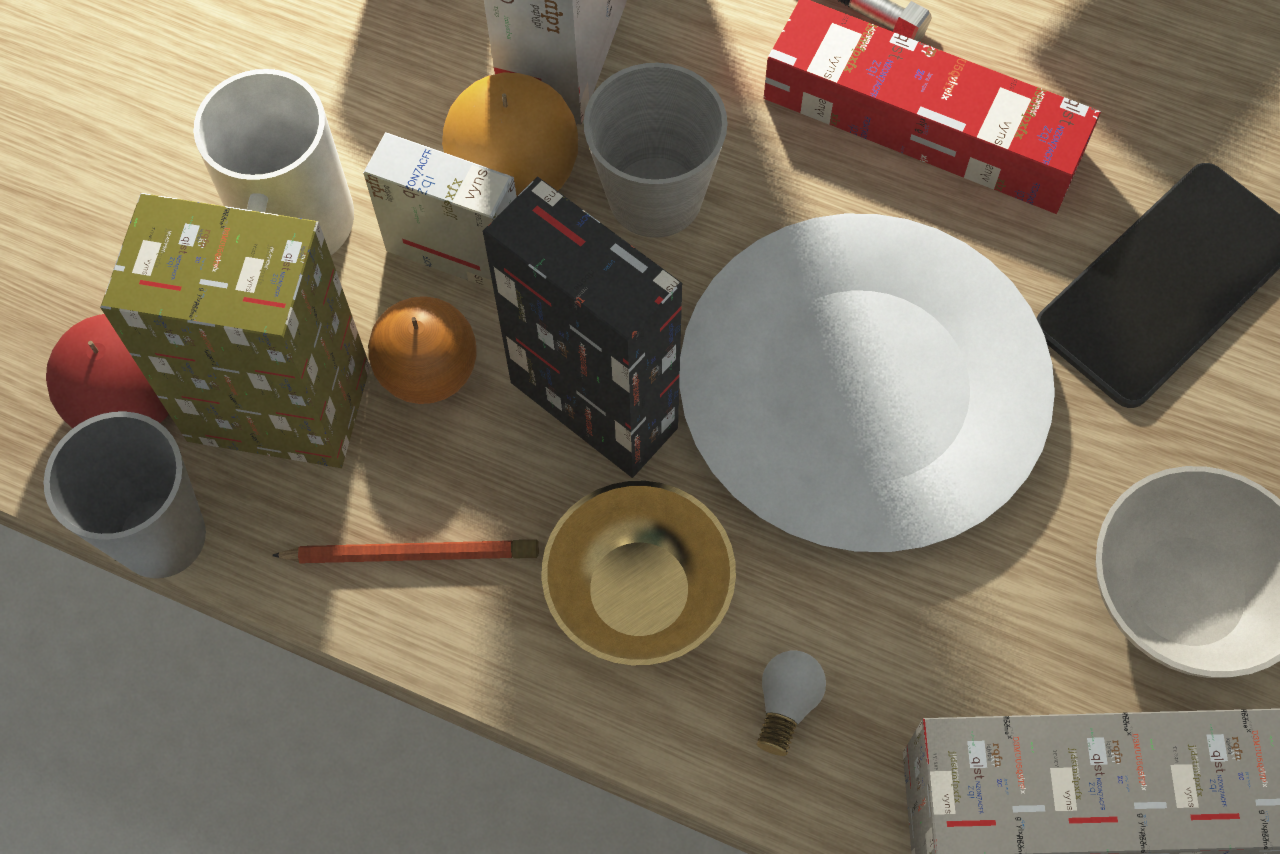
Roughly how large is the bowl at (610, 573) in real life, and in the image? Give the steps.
Physical size ≈ 10.1 cm
Opposite edges: (542, 573), (735, 573)
Size in pixels = 735 - 542 = 193 px
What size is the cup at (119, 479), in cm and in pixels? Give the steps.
Physical size ≈ 9.4 cm
Opposite edges: (60, 441), (205, 535)
Size in pixels = √((205 - 60)² + (535 - 441)²) = 173 px
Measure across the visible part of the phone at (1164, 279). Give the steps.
Physical size ≈ 7.7 cm
Opposite edges: (1121, 236), (1215, 331)
Size in pixels = √((1215 - 1121)² + (331 - 236)²) = 134 px
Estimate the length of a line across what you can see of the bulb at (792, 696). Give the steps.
Physical size ≈ 4.9 cm
Opposite edges: (789, 747), (796, 651)
Size in pixels = √((796 - 789)² + (747 - 651)²) = 96 px
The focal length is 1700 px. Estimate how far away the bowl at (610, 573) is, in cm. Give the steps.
Depth = focal length × physical size / size in pixels = 1700 × 10.1 / 193 = 89.0 cm
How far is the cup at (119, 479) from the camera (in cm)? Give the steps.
Depth = focal length × physical size / size in pixels = 1700 × 9.4 / 173 = 92.4 cm
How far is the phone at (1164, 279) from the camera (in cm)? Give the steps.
Depth = focal length × physical size / size in pixels = 1700 × 7.7 / 134 = 97.7 cm
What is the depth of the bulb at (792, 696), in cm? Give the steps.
Depth = focal length × physical size / size in pixels = 1700 × 4.9 / 96 = 86.8 cm
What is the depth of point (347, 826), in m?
1.580
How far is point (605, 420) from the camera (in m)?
0.895
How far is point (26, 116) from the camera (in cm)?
104.0
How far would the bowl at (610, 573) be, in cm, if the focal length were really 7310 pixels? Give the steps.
Depth = focal length × physical size / size in pixels = 7310 × 10.1 / 193 = 382.5 cm
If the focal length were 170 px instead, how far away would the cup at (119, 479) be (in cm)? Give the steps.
Depth = focal length × physical size / size in pixels = 170 × 9.4 / 173 = 9.2 cm
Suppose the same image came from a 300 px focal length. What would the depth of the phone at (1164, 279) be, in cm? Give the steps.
Depth = focal length × physical size / size in pixels = 300 × 7.7 / 134 = 17.2 cm
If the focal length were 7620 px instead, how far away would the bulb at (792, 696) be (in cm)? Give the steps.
Depth = focal length × physical size / size in pixels = 7620 × 4.9 / 96 = 388.9 cm
